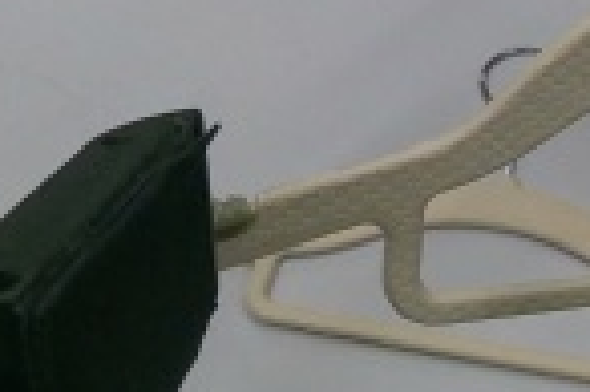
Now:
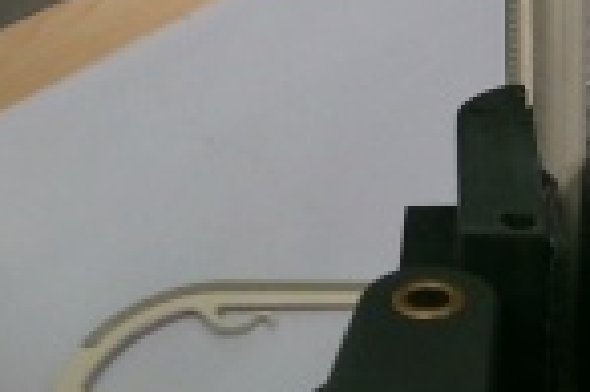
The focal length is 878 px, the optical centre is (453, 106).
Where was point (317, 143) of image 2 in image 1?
[135, 66]
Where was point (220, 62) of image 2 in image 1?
out of view
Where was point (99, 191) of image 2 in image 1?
out of view
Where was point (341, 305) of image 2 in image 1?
hidden
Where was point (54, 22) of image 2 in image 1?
out of view
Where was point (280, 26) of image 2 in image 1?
out of view
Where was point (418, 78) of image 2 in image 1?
out of view
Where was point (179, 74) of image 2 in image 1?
out of view
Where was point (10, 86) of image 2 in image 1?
out of view
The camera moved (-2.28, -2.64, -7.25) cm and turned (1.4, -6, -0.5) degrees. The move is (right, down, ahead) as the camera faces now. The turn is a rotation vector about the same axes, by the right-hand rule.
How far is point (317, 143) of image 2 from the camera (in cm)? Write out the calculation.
In image 1: (135, 66)
Lens distortion: small
Corrected for the turn = (135, 66) rotated by (-1.4, 6, 0.5) degrees = (236, 86)
Parallax in x = 236 - 317 = -81 px
Pixels from centre = 236 - 453 = -217 px
Depth = (focal length · move right - pixels from centre · move ahead) / parallax = (878 · (-2.28) - (-217) · (-7.25)) / (-81) = (-2001.84 - 1573.25) / (-81) = -3575.09 / (-81) = 44.1 cm
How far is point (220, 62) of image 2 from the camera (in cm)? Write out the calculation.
In image 1: out of view, so can't triangulate
Depth ≈ 48.2 cm
